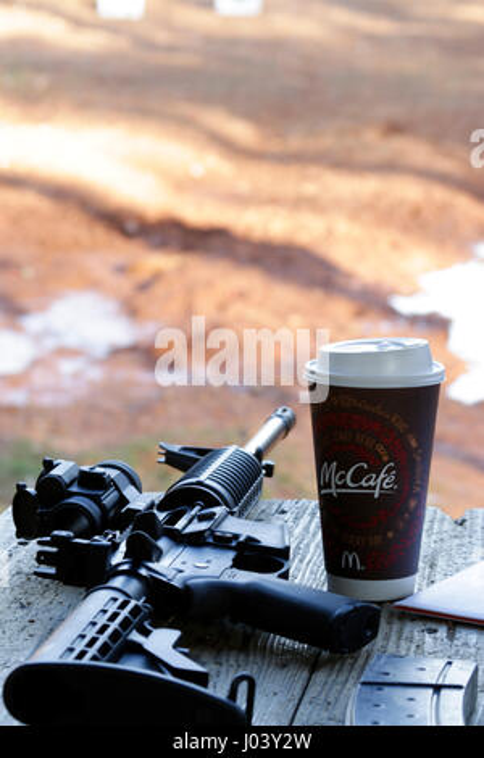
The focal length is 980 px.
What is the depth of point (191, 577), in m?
0.738
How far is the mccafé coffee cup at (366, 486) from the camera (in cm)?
78.3
